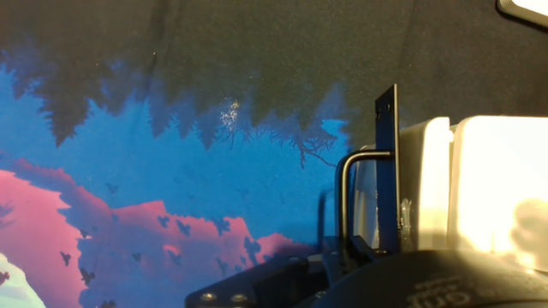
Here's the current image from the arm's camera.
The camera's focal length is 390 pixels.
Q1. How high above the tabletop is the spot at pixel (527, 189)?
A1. 20.0 cm

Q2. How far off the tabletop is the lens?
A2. 36.9 cm

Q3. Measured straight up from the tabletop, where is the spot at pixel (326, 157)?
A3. 0.0 cm

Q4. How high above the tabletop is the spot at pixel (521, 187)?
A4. 20.2 cm

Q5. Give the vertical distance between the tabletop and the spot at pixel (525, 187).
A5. 20.1 cm

